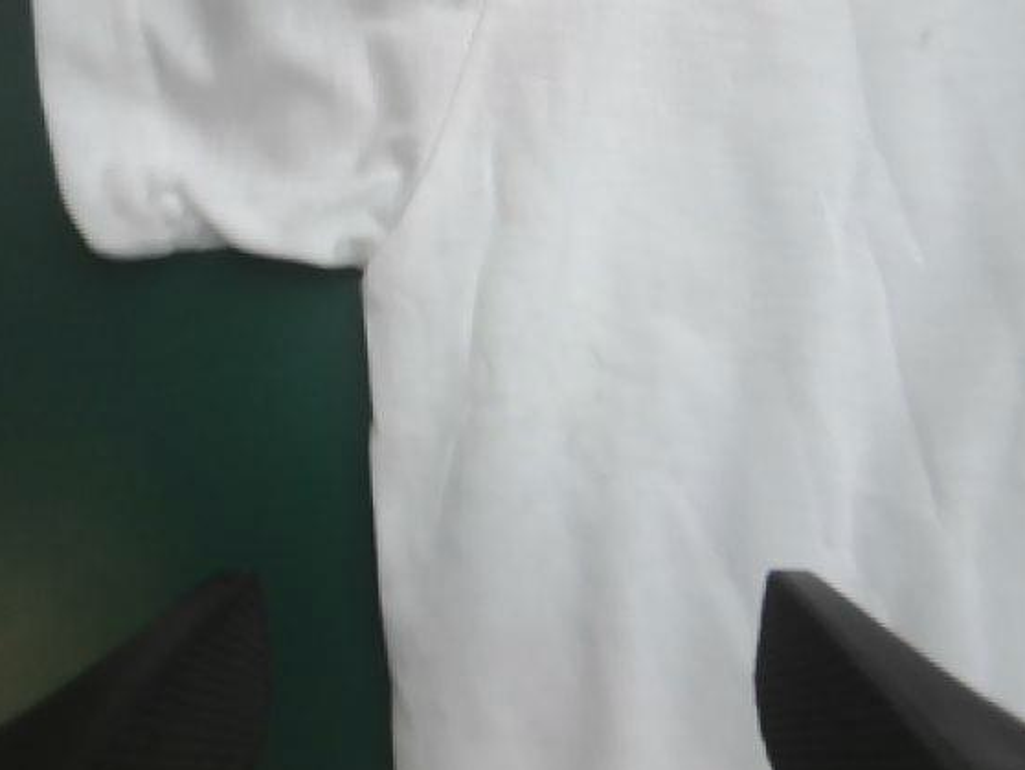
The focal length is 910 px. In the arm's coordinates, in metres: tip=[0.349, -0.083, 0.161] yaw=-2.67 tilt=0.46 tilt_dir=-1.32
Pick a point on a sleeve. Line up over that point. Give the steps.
Sleeve: at (267, 127)
Where the gripper would land: (482, 575)
Gap right in the picture ≈ -0.044 m
Gap up in the picture ≈ 0.098 m
Picture right, in the arm's axes = (cos(yaw), sin(yaw)) = (cos(-2.67), sin(-2.67)) = (-0.891, -0.454)
Picture up, in the arm's axes = (-sin(yaw), cos(yaw)) = (0.454, -0.891)
Move = gap right · picture right + gap up · picture up = -0.044 · (-0.891, -0.454) + 0.098 · (0.454, -0.891) = (0.084, -0.067) m
New position = tip + move = (0.349, -0.083) + (0.084, -0.067) = (0.433, -0.150) m
Distance to move = √(0.084² + (-0.067)²) = 0.107 m
Lined up before moving (within 0.02 m)? 0.107 ≥ 0.02, so no
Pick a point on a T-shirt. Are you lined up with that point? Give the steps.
T-shirt: at (735, 276)
Where the gripper would land: (482, 575)
Gap right in the picture ≈ 0.060 m
Gap up in the picture ≈ 0.065 m
Picture right, in the arm's axes = (cos(yaw), sin(yaw)) = (cos(-2.67), sin(-2.67)) = (-0.891, -0.454)
Picture up, in the arm's axes = (-sin(yaw), cos(yaw)) = (0.454, -0.891)
Move = gap right · picture right + gap up · picture up = 0.060 · (-0.891, -0.454) + 0.065 · (0.454, -0.891) = (-0.024, -0.085) m
New position = tip + move = (0.349, -0.083) + (-0.024, -0.085) = (0.325, -0.168) m
Distance to move = √((-0.024)² + (-0.085)²) = 0.088 m
Lined up (within 0.02 m)? 0.088 ≥ 0.02, so no
